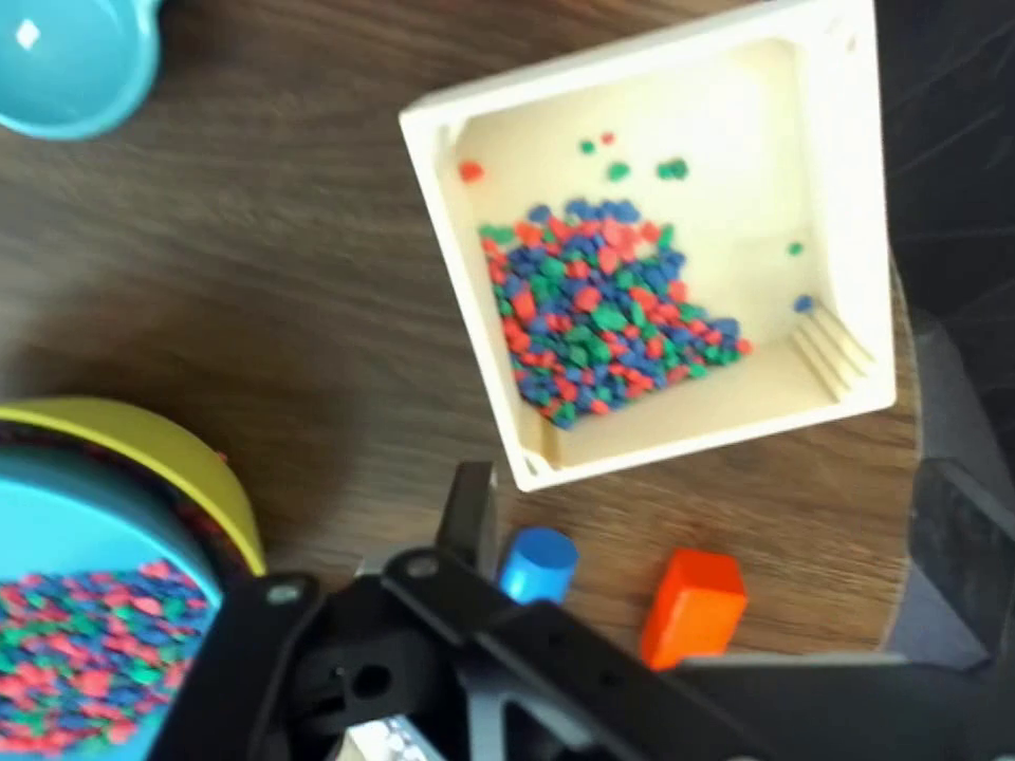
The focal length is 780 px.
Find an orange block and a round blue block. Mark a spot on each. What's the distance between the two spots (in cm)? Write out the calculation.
Orange block: at (700, 595), depth ≈ 33.9 cm
Round blue block: at (540, 563), depth ≈ 33.1 cm
Gap across the image ≈ 7.1 cm
Depth gap = 33.9 - 33.1 = 0.8 cm
Distance = √(gap across the image² + depth gap²) = √(7.1² + 0.8²) = 7.1 cm
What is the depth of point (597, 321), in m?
0.294
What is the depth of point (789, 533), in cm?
36.0
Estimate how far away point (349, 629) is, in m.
0.110
